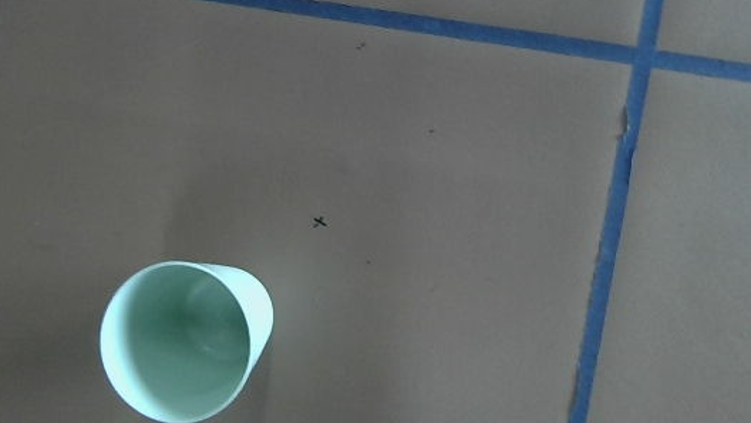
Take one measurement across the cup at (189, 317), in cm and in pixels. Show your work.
Physical size ≈ 7.9 cm
Edge pixels: (142, 414), (216, 265)
Apparent size = sqrt((216 - 142)^2 + (414 - 265)^2) = 166 px
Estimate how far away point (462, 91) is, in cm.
38.1
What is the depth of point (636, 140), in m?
0.371
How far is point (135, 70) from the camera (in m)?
0.403
